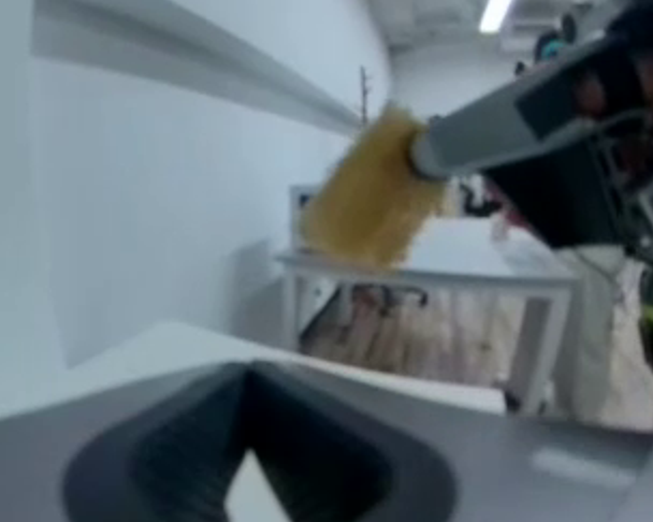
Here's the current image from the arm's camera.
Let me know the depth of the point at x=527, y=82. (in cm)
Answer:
roughly 11.2 cm
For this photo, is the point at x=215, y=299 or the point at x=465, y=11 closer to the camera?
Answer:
the point at x=215, y=299
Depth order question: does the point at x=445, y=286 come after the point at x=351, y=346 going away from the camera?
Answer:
nope
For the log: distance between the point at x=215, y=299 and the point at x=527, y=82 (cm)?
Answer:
roughly 110.8 cm
